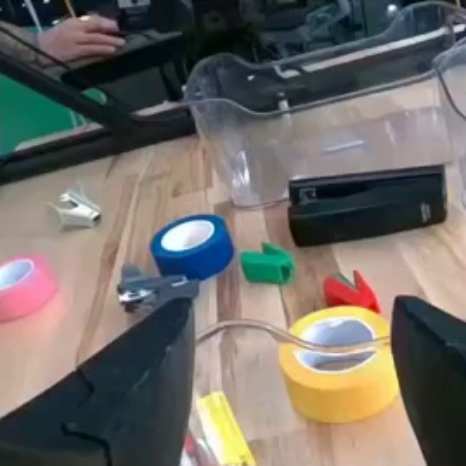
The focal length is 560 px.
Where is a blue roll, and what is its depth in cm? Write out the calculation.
Position in the image: (193, 245)
Opposite edges: (154, 261), (230, 236)
Apparent size = sqrt((230 - 154)**2 + (261 - 236)**2) = 80 px
Physical size ~ 5.9 cm
Distance from the camera = focal length * physical size / apparent size = 560 * 5.9 / 80 = 41.3 cm
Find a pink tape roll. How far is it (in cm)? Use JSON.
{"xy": [16, 290], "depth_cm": 43.2}
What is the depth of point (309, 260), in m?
0.405
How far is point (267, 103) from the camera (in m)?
0.488
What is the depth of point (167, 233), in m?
0.440
